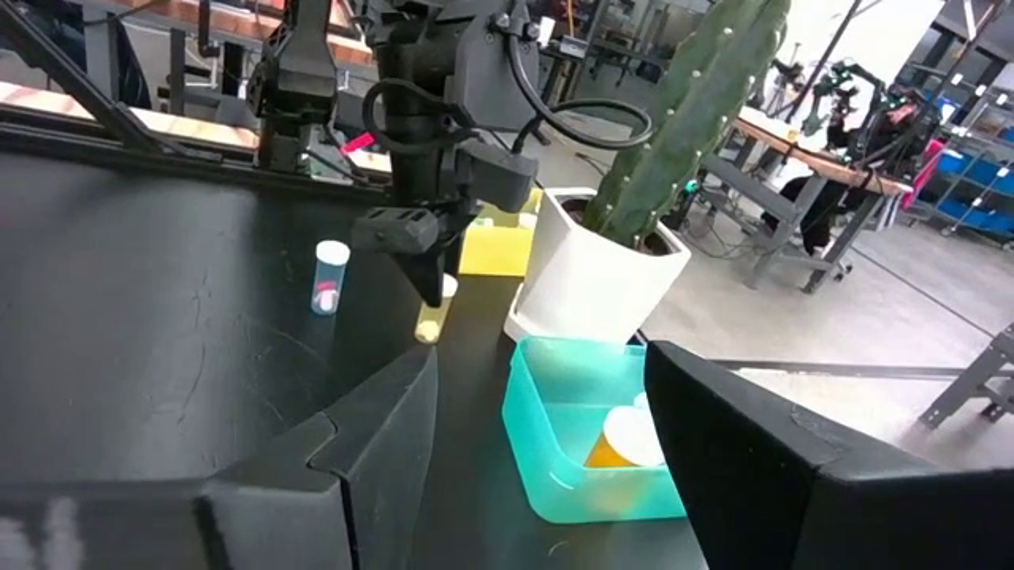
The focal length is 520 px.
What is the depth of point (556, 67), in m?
4.360
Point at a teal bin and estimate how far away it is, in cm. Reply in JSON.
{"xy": [575, 377], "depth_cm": 42.9}
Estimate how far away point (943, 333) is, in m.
3.325
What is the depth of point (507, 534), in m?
0.322
